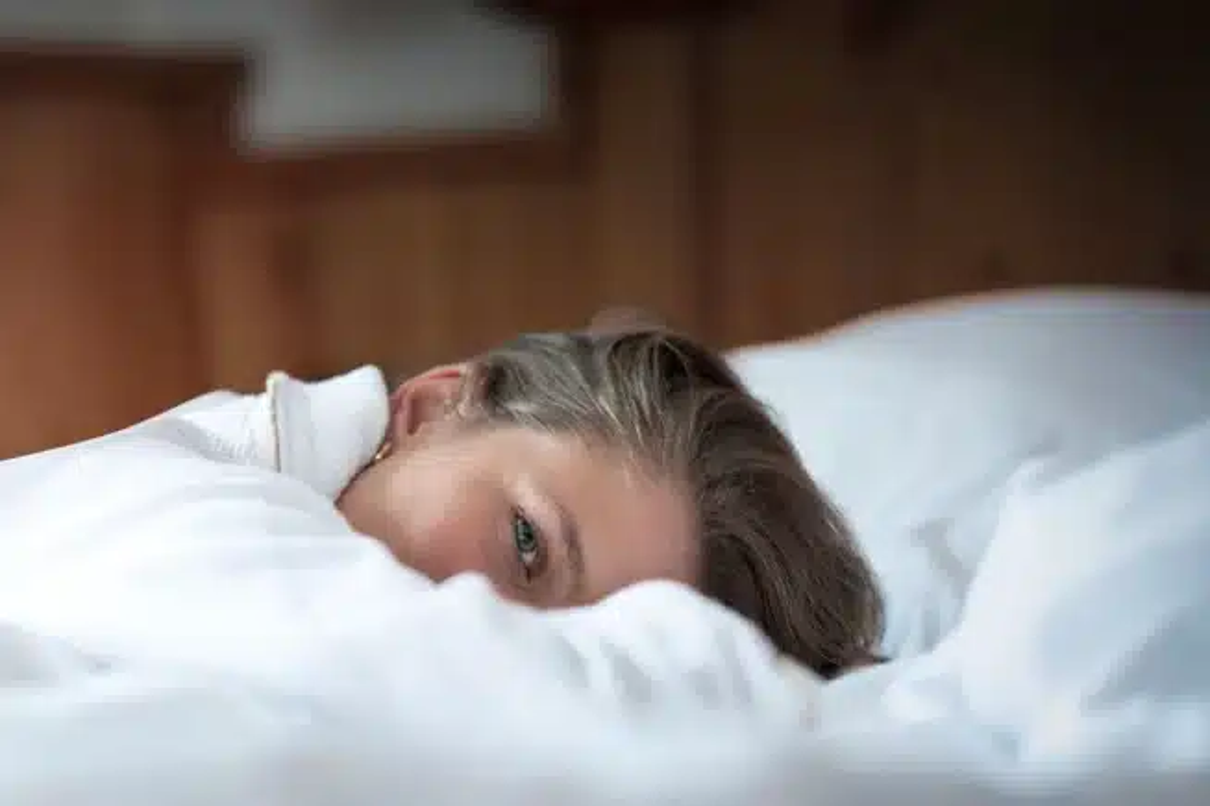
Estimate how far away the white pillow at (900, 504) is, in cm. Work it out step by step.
Edges: (763, 349), (923, 652)
Real size ≈ 19.3 cm
Size in pixels = √((923 − 763)² + (652 − 349)²) = 343 px
Focal length ≈ 2820 px
Depth = focal length × real size ÷ size in pixels = 2820 × 19.3 ÷ 343 = 158.7 cm
